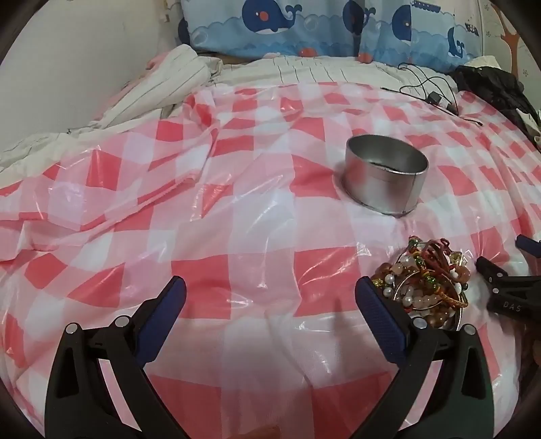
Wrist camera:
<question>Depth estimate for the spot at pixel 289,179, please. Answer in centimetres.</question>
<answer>I'd say 17.1 cm.</answer>
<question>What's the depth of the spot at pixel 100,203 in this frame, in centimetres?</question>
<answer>Somewhere near 20.0 cm.</answer>
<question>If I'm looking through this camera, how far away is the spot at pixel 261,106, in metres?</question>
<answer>Close to 0.359 m.</answer>
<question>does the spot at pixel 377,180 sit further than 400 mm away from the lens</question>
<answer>No.</answer>
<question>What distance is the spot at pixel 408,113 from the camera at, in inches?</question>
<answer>Somewhere near 11.3 in.</answer>
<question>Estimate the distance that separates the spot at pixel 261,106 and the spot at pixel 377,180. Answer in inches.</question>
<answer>roughly 11.6 in</answer>
